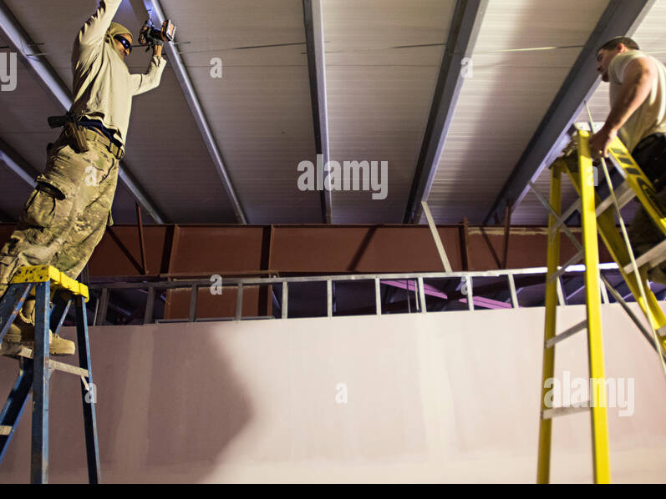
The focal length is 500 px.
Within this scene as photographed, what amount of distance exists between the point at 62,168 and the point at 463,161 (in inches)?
217

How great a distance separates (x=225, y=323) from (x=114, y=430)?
1458 mm

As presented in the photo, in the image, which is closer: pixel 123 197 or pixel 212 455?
pixel 212 455

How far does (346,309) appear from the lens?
35.9 ft

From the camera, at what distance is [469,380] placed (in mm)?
5095

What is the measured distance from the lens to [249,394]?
5.15 meters

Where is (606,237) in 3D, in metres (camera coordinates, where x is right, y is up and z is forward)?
(1.52, 0.07, 2.72)

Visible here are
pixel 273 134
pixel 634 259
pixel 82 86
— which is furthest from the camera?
pixel 273 134

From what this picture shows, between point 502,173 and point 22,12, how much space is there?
6360 mm

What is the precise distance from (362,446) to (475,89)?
4125 millimetres

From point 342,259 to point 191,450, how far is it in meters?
2.86

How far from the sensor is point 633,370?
499cm

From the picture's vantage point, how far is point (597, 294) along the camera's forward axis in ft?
6.78

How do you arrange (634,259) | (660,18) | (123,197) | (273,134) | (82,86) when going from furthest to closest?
(123,197) → (273,134) → (660,18) → (82,86) → (634,259)

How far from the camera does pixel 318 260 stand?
21.6ft

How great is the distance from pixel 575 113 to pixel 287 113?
3.50m

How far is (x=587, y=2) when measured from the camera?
4.75 meters

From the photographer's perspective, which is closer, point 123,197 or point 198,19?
point 198,19

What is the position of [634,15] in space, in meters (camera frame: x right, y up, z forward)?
(2.92, 2.27, 4.59)

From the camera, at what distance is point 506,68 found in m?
5.46

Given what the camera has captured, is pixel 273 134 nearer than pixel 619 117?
No

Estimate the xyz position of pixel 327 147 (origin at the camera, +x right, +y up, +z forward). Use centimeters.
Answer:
(-8, 142, 675)

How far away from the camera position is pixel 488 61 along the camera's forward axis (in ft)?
17.5
